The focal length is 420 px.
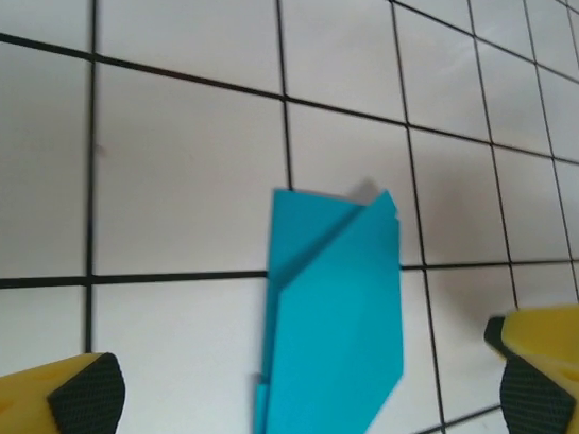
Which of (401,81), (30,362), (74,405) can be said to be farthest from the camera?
(401,81)

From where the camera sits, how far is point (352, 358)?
231mm

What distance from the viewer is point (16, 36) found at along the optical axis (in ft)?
0.58

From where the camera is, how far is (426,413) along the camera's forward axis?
252 mm

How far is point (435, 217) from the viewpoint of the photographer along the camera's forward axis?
290 mm

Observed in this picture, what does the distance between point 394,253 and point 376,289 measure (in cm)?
2.7

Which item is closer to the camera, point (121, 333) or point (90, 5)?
point (121, 333)

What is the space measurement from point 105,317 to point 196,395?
0.05 meters

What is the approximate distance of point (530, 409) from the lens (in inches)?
3.16

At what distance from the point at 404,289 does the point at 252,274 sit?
4.16 inches

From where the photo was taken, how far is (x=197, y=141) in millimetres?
210

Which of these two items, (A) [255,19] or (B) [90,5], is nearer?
(B) [90,5]

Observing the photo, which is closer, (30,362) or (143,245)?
(30,362)

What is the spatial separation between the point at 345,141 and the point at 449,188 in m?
0.10

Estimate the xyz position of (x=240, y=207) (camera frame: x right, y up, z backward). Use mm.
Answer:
(-25, 5, -215)

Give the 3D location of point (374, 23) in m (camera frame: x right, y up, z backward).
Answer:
(0.061, 0.137, -0.296)

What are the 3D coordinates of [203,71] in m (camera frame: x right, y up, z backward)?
(-0.044, 0.075, -0.219)

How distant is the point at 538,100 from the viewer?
0.40m

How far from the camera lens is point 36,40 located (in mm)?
182

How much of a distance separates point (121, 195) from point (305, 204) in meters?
0.10

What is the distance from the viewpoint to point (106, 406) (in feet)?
0.30

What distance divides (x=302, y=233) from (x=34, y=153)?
0.424ft

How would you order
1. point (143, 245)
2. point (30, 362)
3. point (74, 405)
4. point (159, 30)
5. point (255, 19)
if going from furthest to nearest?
point (255, 19) → point (159, 30) → point (143, 245) → point (30, 362) → point (74, 405)
